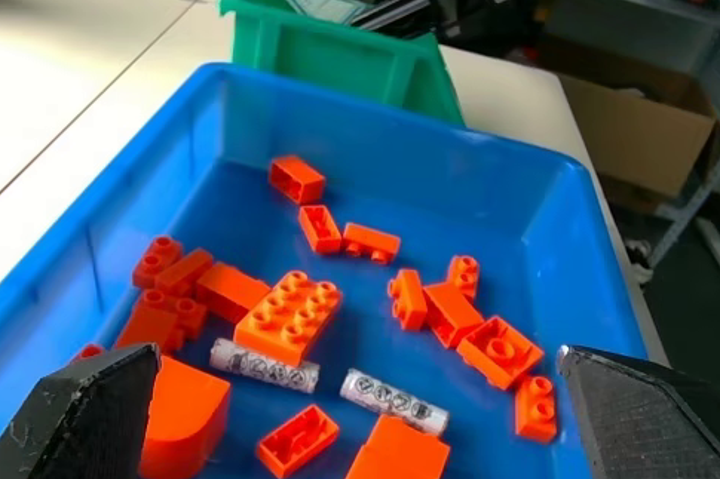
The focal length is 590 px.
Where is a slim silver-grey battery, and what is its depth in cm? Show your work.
Location: (368, 392)
Opposite edges: (345, 381), (444, 427)
Span in pixels = √((444 − 345)² + (427 − 381)²) = 109 px
Actual span ≈ 4.3 cm
Distance from the camera = focal length × actual span ÷ span in pixels = 590 × 4.3 ÷ 109 = 23.3 cm
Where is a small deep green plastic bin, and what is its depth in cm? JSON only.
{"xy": [364, 64], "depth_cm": 33.9}
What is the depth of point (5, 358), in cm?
17.9
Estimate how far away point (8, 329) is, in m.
0.177
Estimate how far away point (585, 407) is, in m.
0.091
